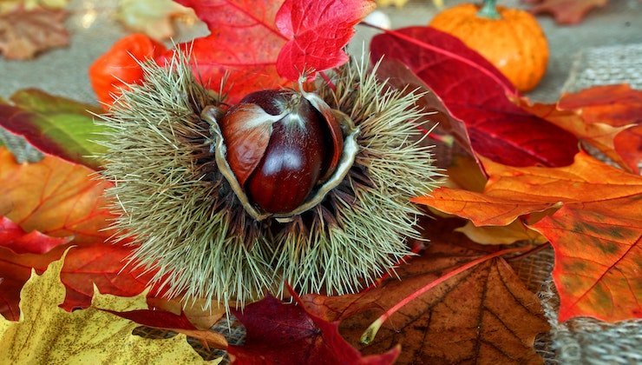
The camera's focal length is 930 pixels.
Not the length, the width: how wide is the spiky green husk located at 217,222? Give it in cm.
7.8cm
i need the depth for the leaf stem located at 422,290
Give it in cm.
23.4cm
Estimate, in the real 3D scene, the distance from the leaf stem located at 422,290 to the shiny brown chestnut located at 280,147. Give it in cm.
5.1cm
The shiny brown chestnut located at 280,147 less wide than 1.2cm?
No
